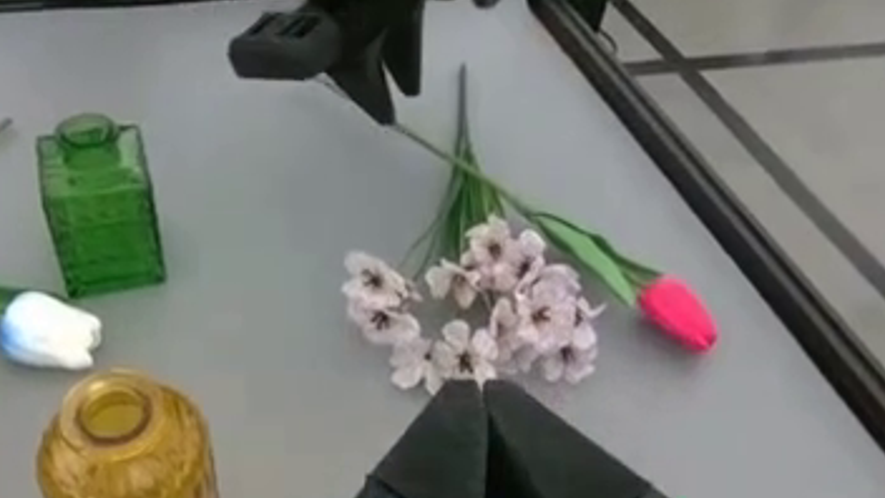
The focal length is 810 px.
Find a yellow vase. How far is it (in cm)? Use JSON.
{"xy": [121, 456], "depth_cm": 27.0}
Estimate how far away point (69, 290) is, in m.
0.421
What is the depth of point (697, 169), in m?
0.540
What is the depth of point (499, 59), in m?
0.630
